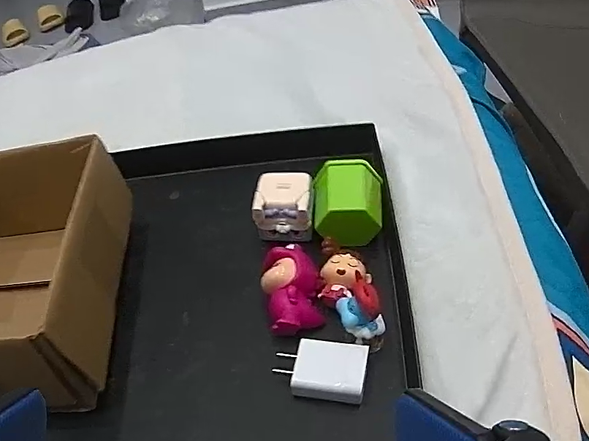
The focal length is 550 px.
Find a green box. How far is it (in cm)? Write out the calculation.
Location: (348, 203)
Opposite edges: (313, 203), (382, 203)
Apparent size = 382 - 313 = 69 px
Physical size ≈ 5.1 cm
Distance from the camera = focal length × physical size / apparent size = 550 × 5.1 / 69 = 40.7 cm
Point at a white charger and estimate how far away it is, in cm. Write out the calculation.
Location: (332, 372)
Opposite edges: (315, 398), (323, 341)
Apparent size = √((323 - 315)² + (398 - 341)²) = 58 px
Physical size ≈ 3.6 cm
Distance from the camera = focal length × physical size / apparent size = 550 × 3.6 / 58 = 34.1 cm
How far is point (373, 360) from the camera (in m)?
0.339
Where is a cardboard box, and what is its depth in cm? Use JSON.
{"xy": [6, 283], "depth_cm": 43.9}
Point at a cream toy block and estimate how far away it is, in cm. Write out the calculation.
Location: (282, 206)
Opposite edges: (251, 206), (312, 206)
Apparent size = 312 - 251 = 61 px
Physical size ≈ 4.4 cm
Distance from the camera = focal length × physical size / apparent size = 550 × 4.4 / 61 = 39.7 cm
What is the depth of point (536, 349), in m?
0.306
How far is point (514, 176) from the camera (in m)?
0.401
